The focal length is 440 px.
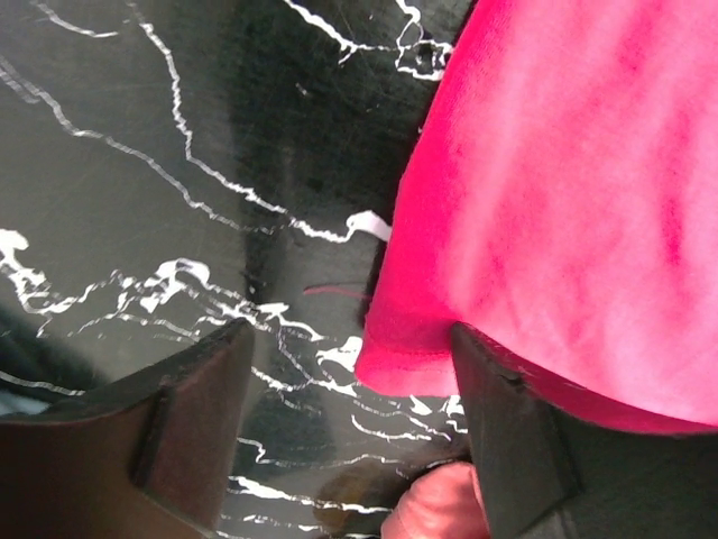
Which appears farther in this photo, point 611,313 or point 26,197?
point 611,313

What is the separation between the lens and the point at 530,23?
0.094m

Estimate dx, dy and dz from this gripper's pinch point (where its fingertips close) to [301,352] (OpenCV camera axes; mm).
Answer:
(-21, 10, 17)

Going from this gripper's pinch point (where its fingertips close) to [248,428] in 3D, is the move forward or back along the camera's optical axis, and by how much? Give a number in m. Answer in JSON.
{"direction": "forward", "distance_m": 0.050}

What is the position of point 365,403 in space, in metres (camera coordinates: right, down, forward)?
(0.002, 0.055, 0.185)

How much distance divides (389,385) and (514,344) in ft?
0.155

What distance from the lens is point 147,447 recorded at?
0.074m

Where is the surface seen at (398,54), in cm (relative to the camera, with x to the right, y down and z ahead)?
(0.9, -5.1, 10.1)

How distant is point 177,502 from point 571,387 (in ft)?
0.272

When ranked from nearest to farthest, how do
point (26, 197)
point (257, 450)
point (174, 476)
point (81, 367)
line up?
point (174, 476) → point (26, 197) → point (81, 367) → point (257, 450)

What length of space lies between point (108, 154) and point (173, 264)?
3.8cm

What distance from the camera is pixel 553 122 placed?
0.109 m

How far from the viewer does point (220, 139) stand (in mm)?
115

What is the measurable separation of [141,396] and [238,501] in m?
0.199

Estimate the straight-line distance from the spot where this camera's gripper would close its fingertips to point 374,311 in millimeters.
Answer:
15

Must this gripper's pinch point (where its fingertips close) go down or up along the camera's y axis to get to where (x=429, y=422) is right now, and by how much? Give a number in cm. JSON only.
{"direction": "down", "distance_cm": 4.7}

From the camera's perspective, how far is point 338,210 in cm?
12.8

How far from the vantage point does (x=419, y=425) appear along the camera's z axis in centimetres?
19.5

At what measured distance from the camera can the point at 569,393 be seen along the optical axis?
0.280 ft

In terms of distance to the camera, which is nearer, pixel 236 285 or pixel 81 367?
pixel 236 285

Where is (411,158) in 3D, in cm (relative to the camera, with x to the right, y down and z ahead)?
(1.3, -3.0, 11.4)

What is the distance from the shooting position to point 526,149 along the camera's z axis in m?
0.113

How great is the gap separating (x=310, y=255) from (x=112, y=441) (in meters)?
0.083

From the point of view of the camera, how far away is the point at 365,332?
144mm

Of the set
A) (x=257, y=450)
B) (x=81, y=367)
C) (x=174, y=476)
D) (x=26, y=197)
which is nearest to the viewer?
(x=174, y=476)

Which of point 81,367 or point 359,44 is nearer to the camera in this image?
point 359,44
